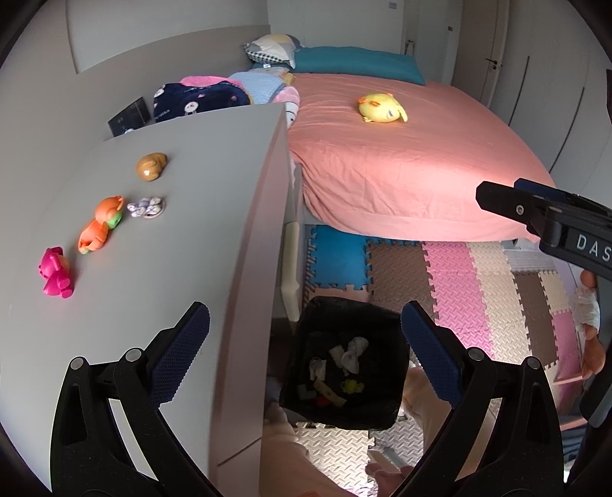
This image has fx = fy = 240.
1. Give the depth of the point at 284,358 relative to the camera.
around 30.6 inches
2. The black-lined bin @ 346,307 and the brown toy @ 152,166: which one is nearer to the camera?
the brown toy
3. Does the point at 402,164 sit beyond the 48 inches mark from the camera? (Y/N)
N
4. What is the depth value of the point at 465,304?
around 34.0 inches
5. Is the point at 239,292 less than 10 inches away from where the picture was taken? (Y/N)
Y
6. How far do you reckon the black-lined bin @ 346,307 is from the point at 486,285?
around 31.1 inches
7. Distance of the point at 375,260 from the lens?
around 40.7 inches
8. How far is the brown toy @ 152,166 located from the point at 402,164?
around 30.3 inches
